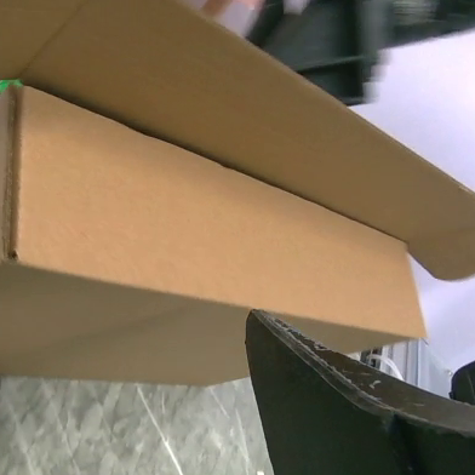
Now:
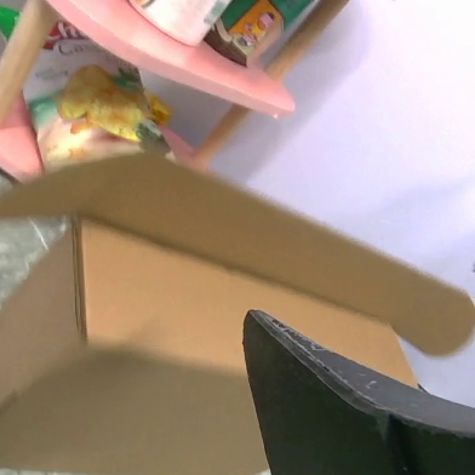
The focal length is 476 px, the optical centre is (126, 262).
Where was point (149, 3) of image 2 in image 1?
out of view
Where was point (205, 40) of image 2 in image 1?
out of view
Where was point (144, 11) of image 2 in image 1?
out of view
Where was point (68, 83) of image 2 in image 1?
out of view
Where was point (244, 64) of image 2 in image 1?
out of view
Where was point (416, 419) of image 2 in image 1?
on the gripper
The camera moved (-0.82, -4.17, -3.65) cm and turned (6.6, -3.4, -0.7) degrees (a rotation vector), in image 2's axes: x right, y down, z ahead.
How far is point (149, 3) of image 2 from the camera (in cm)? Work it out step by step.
In image 1: out of view, so can't triangulate
Depth ≈ 46.7 cm
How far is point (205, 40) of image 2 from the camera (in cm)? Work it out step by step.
In image 1: out of view, so can't triangulate
Depth ≈ 56.3 cm
